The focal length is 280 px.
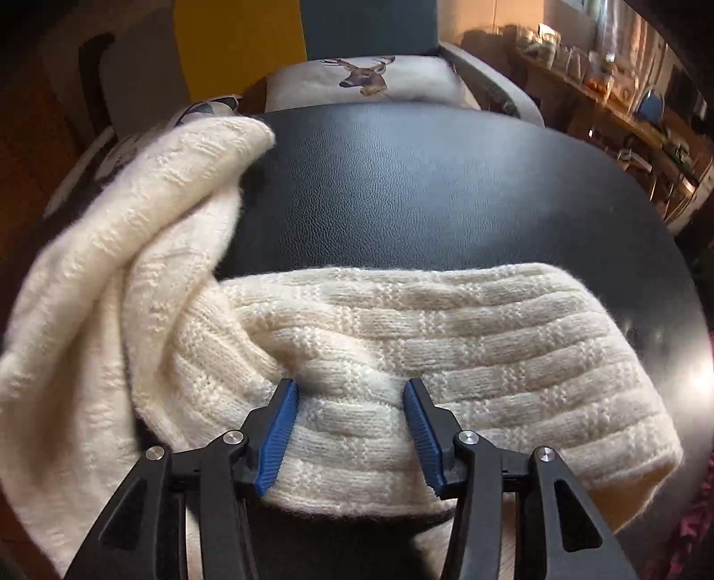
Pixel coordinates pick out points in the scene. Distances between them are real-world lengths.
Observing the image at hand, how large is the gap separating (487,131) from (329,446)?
1.176 ft

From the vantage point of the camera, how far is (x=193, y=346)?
0.382 feet

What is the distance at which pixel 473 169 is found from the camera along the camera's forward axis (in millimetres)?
218

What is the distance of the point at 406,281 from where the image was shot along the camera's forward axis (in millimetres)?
130

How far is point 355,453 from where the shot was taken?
10.2 cm

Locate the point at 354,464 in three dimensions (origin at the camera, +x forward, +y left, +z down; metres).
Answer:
(0.101, -0.002, 0.063)

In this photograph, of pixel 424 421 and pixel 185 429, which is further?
pixel 185 429

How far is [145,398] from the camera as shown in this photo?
11.2 centimetres

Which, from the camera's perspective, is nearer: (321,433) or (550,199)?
(321,433)

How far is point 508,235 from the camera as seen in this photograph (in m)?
0.183

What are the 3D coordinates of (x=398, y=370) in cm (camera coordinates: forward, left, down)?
(12.0, -2.1, 2.7)

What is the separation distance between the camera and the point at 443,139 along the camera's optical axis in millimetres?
243

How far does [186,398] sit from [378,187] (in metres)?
0.209

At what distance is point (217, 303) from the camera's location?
0.126m

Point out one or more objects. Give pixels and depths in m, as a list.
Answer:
- black table (402,179): 0.219 m

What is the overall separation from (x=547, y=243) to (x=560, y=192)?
0.295 feet

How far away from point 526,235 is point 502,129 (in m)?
0.195
